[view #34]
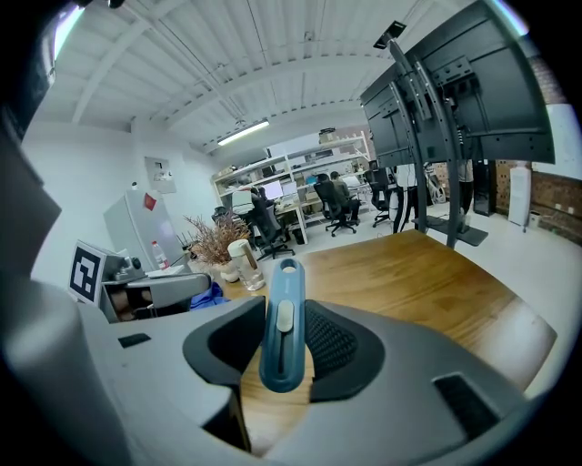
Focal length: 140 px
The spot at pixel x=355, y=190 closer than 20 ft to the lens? yes
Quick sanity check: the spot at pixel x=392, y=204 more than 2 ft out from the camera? yes
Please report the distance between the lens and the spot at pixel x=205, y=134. 7.4 ft
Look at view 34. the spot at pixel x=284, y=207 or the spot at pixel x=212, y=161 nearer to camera the spot at pixel x=284, y=207
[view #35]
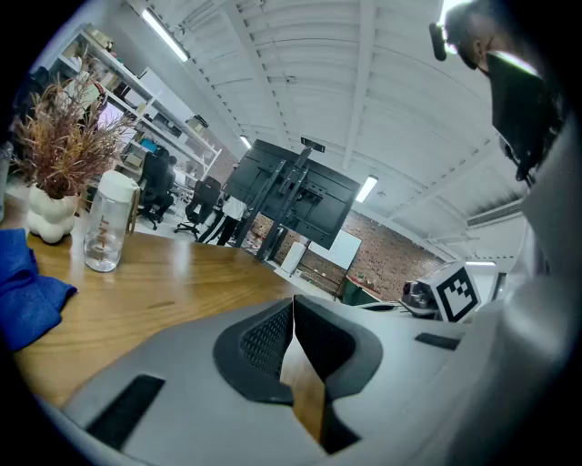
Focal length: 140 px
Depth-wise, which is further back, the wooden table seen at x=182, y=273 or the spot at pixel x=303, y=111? the spot at pixel x=303, y=111
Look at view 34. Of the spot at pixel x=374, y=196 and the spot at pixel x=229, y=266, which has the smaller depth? the spot at pixel x=229, y=266
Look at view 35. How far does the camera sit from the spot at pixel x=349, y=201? 3.7 ft
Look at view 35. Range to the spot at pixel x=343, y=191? 3.7 ft
